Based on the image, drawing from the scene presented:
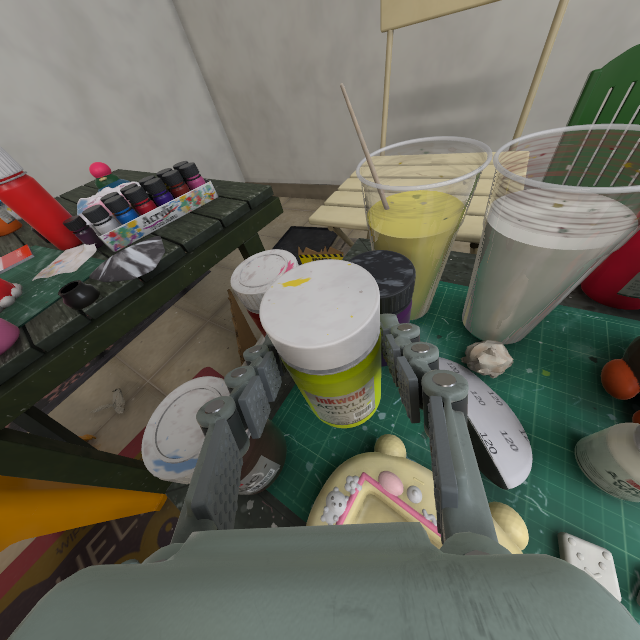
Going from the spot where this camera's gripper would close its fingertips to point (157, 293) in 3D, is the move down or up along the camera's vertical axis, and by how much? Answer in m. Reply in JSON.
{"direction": "up", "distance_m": 0.057}

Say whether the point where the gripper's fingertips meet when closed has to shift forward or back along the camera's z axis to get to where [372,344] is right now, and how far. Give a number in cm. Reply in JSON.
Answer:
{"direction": "back", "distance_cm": 2.6}

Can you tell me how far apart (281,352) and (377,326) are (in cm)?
4.9

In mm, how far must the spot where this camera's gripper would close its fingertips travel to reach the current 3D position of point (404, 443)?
129

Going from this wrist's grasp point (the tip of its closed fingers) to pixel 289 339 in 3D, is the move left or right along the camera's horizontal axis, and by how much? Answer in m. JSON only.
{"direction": "left", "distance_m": 0.020}

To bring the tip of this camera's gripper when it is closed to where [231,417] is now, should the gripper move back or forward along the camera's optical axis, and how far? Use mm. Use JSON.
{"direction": "back", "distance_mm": 54}

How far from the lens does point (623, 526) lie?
6.15 inches

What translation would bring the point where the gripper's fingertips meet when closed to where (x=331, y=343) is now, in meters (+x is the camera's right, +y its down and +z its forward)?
(-0.002, -0.009, -0.049)

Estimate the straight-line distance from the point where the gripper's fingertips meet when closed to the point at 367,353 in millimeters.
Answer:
34

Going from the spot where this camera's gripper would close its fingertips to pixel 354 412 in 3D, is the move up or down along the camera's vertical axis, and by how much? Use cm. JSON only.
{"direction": "down", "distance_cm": 4.3}

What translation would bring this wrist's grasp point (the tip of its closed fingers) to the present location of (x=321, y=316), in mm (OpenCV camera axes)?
(-6, -20, -39)

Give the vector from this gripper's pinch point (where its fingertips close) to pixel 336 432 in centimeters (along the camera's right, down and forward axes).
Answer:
(0.9, 8.9, 7.9)

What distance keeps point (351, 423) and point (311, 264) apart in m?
0.117

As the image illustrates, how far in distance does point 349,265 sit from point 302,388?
0.077 metres

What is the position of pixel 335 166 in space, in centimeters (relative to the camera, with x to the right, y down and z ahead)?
(8.6, -85.2, 132.3)

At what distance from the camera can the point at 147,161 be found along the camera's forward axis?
4.047ft

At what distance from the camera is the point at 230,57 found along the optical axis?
3.902 ft

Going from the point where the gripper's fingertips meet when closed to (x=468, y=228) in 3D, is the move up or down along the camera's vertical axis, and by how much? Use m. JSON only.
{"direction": "up", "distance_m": 0.154}

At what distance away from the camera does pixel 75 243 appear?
445 mm

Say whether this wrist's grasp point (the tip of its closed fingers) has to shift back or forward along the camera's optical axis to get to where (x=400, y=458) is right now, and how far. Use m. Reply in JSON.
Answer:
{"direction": "forward", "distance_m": 0.030}
